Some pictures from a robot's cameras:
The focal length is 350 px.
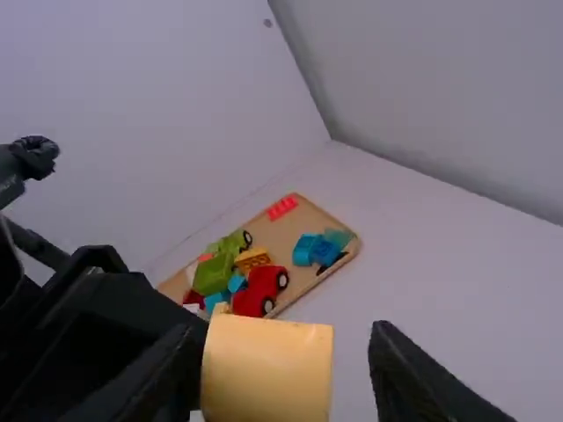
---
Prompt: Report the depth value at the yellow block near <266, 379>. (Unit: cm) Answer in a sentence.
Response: The distance between the lens and the yellow block near <266, 379> is 8.3 cm.

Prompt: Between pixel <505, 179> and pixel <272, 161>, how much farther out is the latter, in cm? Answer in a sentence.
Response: In this image, pixel <272, 161> is behind pixel <505, 179> by roughly 37.4 cm.

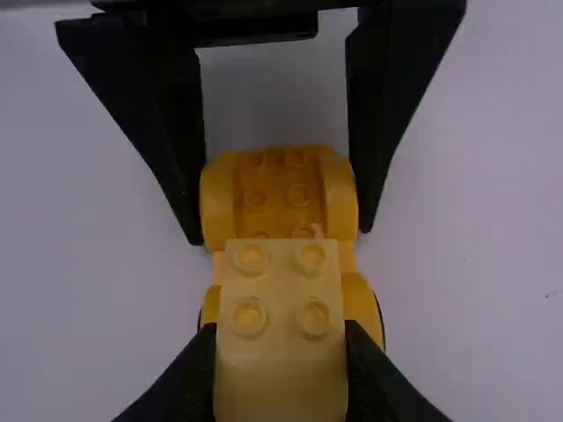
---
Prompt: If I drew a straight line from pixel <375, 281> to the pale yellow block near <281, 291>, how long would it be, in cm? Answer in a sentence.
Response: The actual distance between pixel <375, 281> and the pale yellow block near <281, 291> is close to 6.0 cm.

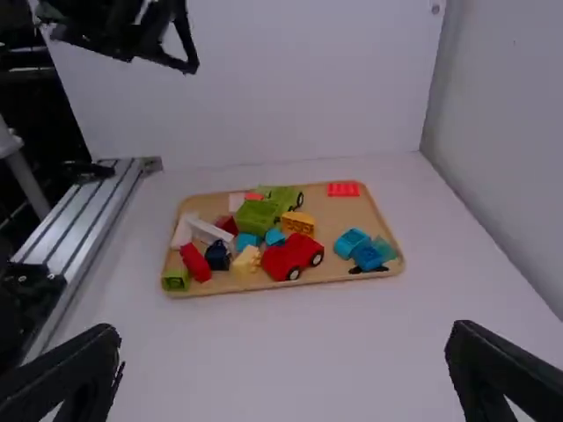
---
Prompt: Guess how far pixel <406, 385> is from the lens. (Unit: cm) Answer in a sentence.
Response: Along the camera's viewing axis, pixel <406, 385> is 39.0 cm out.

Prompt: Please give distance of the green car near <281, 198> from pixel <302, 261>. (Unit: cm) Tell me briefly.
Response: Straight-line distance, the green car near <281, 198> to pixel <302, 261>: 17.3 cm.

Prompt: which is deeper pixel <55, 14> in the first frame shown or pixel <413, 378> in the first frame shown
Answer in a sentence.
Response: For pixel <55, 14> in the first frame shown versus pixel <413, 378> in the first frame shown, the deeper object is pixel <55, 14> in the first frame shown.

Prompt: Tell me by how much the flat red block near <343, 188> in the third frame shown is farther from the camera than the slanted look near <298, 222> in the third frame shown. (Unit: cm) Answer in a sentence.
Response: The extra depth of the flat red block near <343, 188> in the third frame shown over the slanted look near <298, 222> in the third frame shown is 12.0 cm.

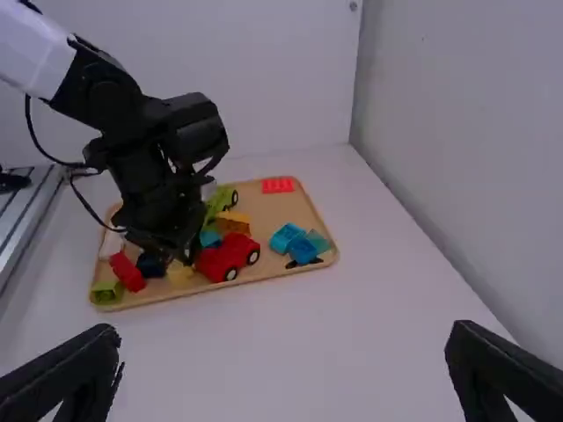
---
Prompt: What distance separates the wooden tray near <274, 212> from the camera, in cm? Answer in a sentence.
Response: As far as I can tell, the wooden tray near <274, 212> is 65.2 cm from the camera.

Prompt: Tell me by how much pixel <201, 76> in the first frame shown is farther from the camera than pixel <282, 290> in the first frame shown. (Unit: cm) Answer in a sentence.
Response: The distance from the camera to pixel <201, 76> in the first frame shown minus the distance to pixel <282, 290> in the first frame shown comes out to 19.0 cm.

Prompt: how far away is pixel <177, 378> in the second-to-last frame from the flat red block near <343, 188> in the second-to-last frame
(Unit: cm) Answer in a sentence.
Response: The real-world distance between the flat red block near <343, 188> in the second-to-last frame and pixel <177, 378> in the second-to-last frame is approximately 46.6 cm.

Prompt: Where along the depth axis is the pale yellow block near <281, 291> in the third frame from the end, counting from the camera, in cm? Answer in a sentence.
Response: Seen from the camera, the pale yellow block near <281, 291> in the third frame from the end lies at a depth of 9.4 cm.

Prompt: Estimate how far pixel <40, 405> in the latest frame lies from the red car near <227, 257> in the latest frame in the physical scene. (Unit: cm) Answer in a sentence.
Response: The vector from the red car near <227, 257> in the latest frame to pixel <40, 405> in the latest frame has a length of 45.6 cm.

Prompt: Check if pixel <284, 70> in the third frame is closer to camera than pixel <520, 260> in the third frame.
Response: no

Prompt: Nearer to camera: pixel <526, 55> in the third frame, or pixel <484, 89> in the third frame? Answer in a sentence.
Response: Between pixel <526, 55> in the third frame and pixel <484, 89> in the third frame, the lens is nearest to pixel <526, 55> in the third frame.

